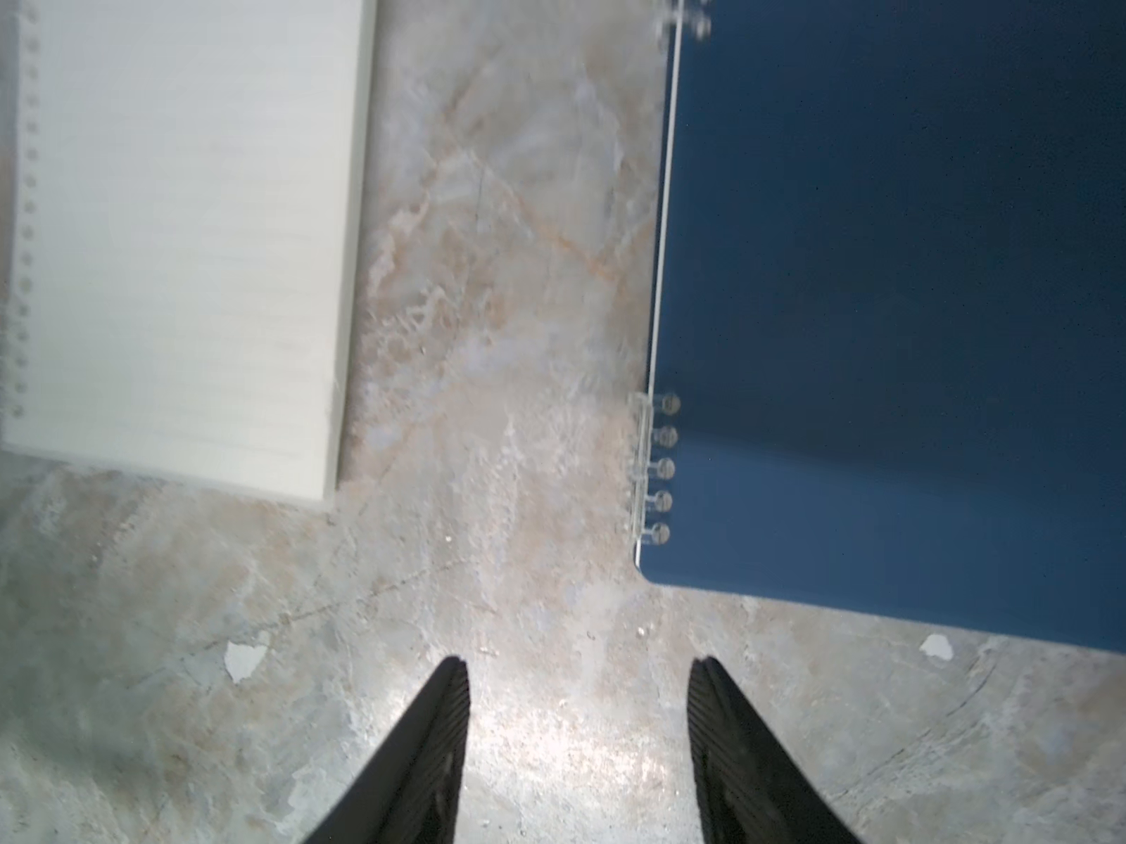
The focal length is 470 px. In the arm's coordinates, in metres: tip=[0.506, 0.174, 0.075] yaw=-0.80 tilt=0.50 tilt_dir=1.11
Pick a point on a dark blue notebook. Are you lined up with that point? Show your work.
Dark blue notebook: at (941, 353)
Spot straight below the gripper: (605, 577)
Gap right in the picture ≈ 0.097 m
Gap up in the picture ≈ 0.069 m
Picture right, in the arm's axes = (cos(yaw), sin(yaw)) = (cos(-0.80), sin(-0.80)) = (0.697, -0.717)
Picture up, in the arm's axes = (-sin(yaw), cos(yaw)) = (0.717, 0.697)
Move = gap right * picture right + gap up * picture up = 0.097 * (0.697, -0.717) + 0.069 * (0.717, 0.697) = (0.117, -0.021) m
Goal = tip + move = (0.506, 0.174) + (0.117, -0.021) = (0.623, 0.153) m
Length of the move = sqrt(0.117^2 + (-0.021)^2) = 0.119 m
Lined up (within 0.02 m)? 0.119 >= 0.02, so no
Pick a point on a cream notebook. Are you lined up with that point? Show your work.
Cream notebook: at (195, 107)
Spot straight below the gripper: (605, 577)
Gap right in the picture ≈ -0.155 m
Gap up in the picture ≈ 0.159 m
Picture right, in the arm's axes = (cos(yaw), sin(yaw)) = (cos(-0.80), sin(-0.80)) = (0.697, -0.717)
Picture up, in the arm's axes = (-sin(yaw), cos(yaw)) = (0.717, 0.697)
Move = gap right * picture right + gap up * picture up = -0.155 * (0.697, -0.717) + 0.159 * (0.717, 0.697) = (0.006, 0.222) m
Goal = tip + move = (0.506, 0.174) + (0.006, 0.222) = (0.512, 0.396) m
Length of the move = sqrt(0.006^2 + 0.222^2) = 0.222 m
Lined up (within 0.02 m)? 0.222 >= 0.02, so no
